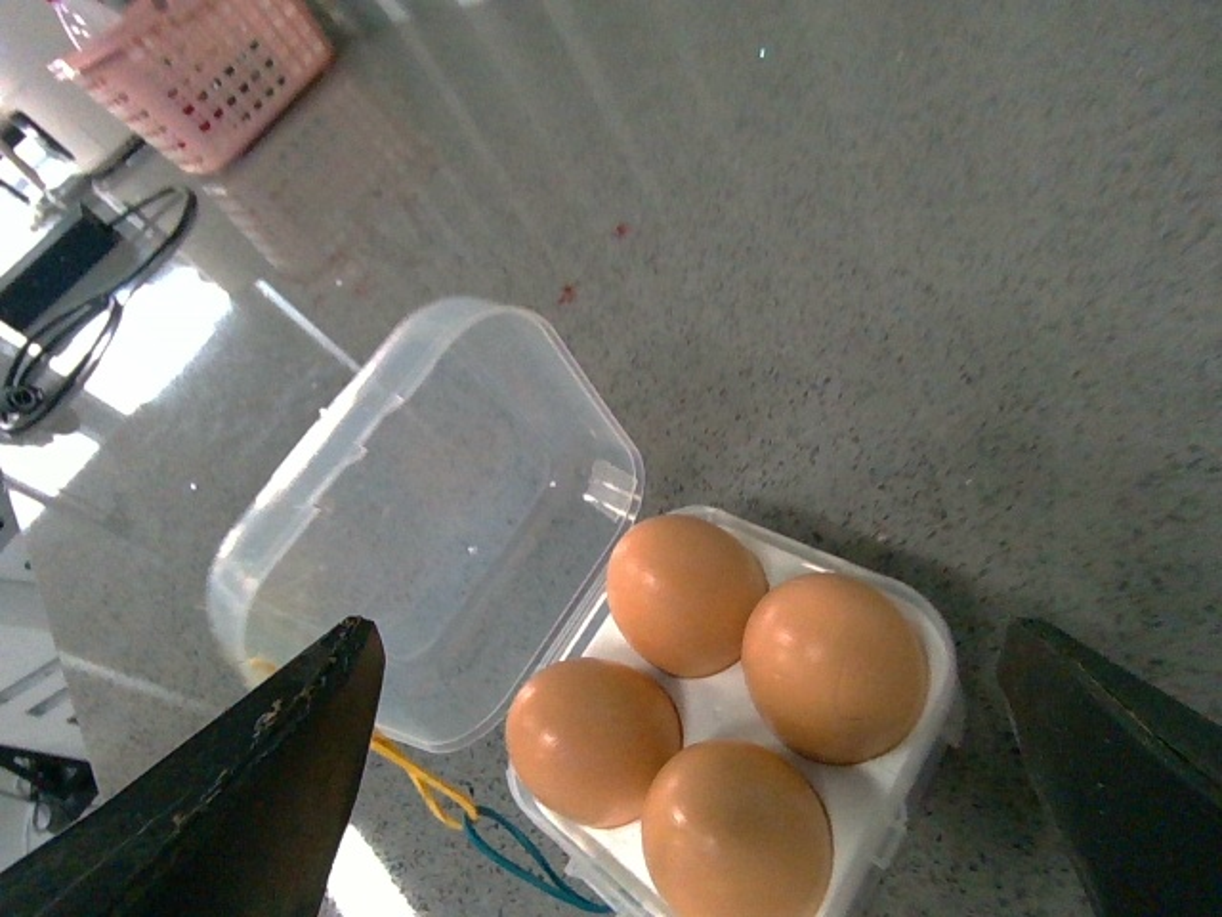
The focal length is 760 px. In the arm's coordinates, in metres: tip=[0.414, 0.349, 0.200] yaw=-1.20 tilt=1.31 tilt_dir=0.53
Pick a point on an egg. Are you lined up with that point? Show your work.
Egg: pixel (592, 726)
Spot straight below the gripper: (868, 837)
Error right in the picture ≈ -0.057 m
Error up in the picture ≈ 0.027 m
Picture right, in the arm's axes = (cos(yaw), sin(yaw)) = (cos(-1.20), sin(-1.20)) = (0.362, -0.932)
Picture up, in the arm's axes = (-sin(yaw), cos(yaw)) = (0.932, 0.362)
Move = error right × picture right + error up × picture up = -0.057 × (0.362, -0.932) + 0.027 × (0.932, 0.362) = (0.005, 0.063) m
Target = tip + move = (0.414, 0.349) + (0.005, 0.063) = (0.419, 0.412) m
Distance to move = √(0.005² + 0.063²) = 0.063 m
Lined up (within 0.02 m)? 0.063 ≥ 0.02, so no
